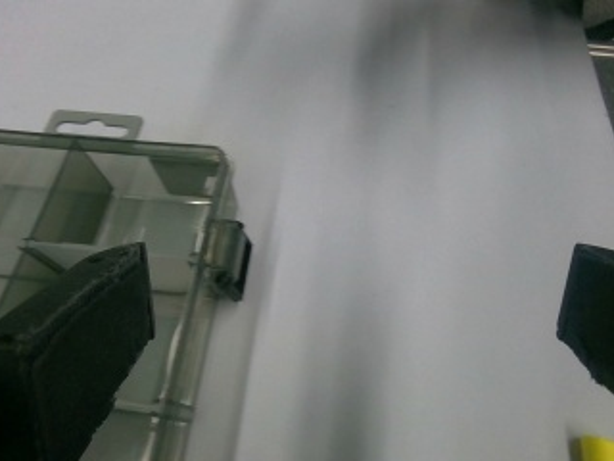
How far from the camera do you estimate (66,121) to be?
18.9 centimetres

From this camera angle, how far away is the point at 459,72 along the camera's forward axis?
0.24 metres

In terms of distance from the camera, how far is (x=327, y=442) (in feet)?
0.52

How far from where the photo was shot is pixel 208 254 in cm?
15.5

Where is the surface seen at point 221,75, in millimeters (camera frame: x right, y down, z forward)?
(-50, -91, 247)

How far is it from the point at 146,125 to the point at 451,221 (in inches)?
6.71

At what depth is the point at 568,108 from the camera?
231 mm

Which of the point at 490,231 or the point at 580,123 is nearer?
the point at 490,231

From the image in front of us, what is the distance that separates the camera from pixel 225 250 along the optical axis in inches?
6.30

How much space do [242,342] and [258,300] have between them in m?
0.02

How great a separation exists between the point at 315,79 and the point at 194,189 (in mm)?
102

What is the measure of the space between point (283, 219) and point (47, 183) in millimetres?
118

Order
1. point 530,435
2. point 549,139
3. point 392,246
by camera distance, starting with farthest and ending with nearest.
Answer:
1. point 549,139
2. point 392,246
3. point 530,435

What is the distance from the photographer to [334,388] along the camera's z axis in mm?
168

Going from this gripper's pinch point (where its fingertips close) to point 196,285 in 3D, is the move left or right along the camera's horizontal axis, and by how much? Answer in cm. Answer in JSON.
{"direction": "left", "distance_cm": 5.1}

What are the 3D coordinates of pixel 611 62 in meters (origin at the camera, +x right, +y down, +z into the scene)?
(0.897, -0.495, 1.192)

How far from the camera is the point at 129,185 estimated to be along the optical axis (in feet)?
0.65

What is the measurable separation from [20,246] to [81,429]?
0.12 meters

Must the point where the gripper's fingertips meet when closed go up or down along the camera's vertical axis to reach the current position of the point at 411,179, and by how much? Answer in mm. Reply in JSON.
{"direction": "up", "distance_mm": 34}

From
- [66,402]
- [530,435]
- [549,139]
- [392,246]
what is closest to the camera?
[66,402]

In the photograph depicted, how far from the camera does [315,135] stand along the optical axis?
0.23m

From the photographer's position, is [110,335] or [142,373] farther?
[142,373]

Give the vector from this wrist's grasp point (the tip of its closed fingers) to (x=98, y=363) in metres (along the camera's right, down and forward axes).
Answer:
(-0.047, 0.014, -0.044)

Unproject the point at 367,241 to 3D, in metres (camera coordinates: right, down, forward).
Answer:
(0.029, 0.005, 0.197)

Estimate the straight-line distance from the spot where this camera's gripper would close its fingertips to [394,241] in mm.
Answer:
88

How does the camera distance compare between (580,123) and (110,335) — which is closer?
(110,335)

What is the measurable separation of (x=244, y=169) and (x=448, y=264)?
0.11m
